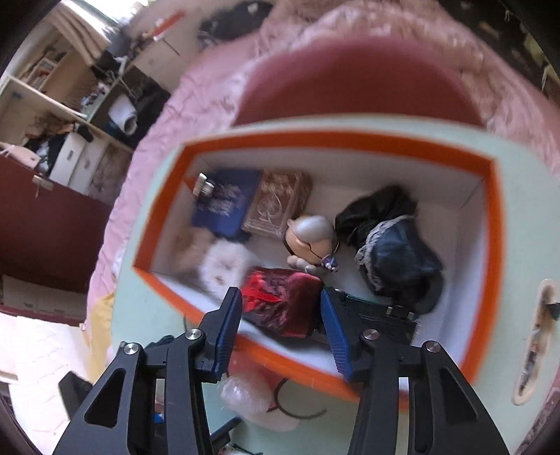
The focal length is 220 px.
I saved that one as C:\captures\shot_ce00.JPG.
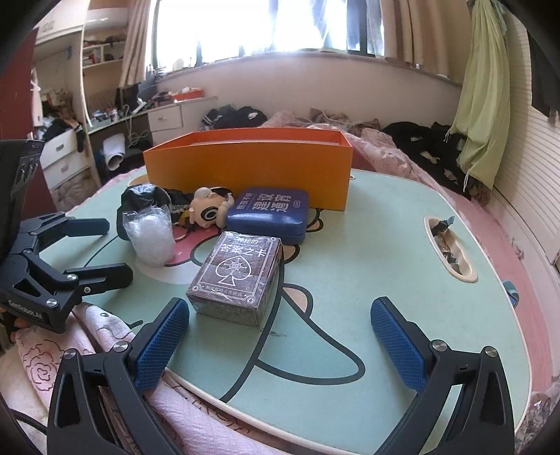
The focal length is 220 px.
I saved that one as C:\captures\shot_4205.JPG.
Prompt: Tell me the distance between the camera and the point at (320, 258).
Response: 15.6 centimetres

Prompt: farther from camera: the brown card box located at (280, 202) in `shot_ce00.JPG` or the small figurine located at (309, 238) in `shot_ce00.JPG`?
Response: the brown card box

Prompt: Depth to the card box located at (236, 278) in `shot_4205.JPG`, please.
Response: 11.2 centimetres

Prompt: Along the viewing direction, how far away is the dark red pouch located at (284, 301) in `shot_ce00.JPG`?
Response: 10.9 centimetres

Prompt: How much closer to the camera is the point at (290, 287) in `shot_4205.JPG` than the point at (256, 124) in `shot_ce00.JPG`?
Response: 10.9 centimetres

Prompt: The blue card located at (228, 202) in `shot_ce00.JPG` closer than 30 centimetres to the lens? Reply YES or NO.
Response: YES

